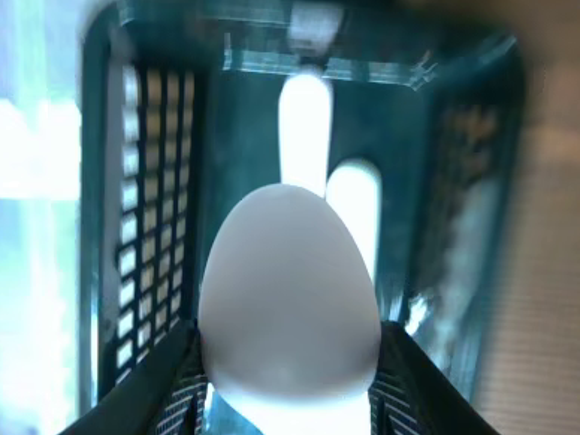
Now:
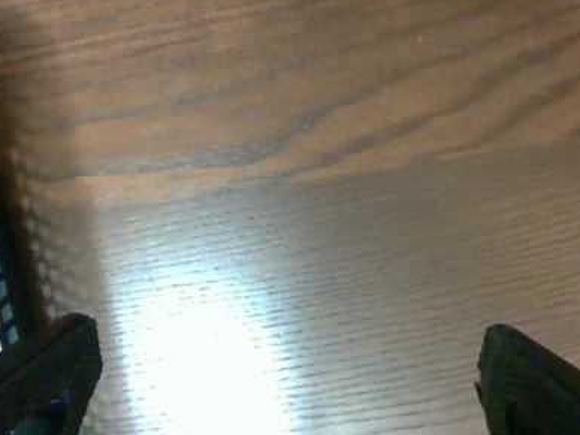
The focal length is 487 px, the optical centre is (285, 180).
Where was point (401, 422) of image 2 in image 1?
out of view
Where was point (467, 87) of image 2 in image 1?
out of view
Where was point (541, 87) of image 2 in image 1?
out of view
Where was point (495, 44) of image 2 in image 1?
out of view
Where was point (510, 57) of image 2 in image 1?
out of view
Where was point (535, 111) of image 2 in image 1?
out of view
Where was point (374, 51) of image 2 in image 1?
out of view
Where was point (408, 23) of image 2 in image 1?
out of view
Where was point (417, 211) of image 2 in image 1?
out of view
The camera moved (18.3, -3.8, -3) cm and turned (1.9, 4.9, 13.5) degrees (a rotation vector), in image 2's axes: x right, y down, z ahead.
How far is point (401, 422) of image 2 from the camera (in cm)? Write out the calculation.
Match in image 1: out of view, so can't triangulate
Depth by eye: about 27.1 cm
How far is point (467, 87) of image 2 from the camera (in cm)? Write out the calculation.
Match in image 1: out of view, so can't triangulate
Depth by eye: about 23.9 cm
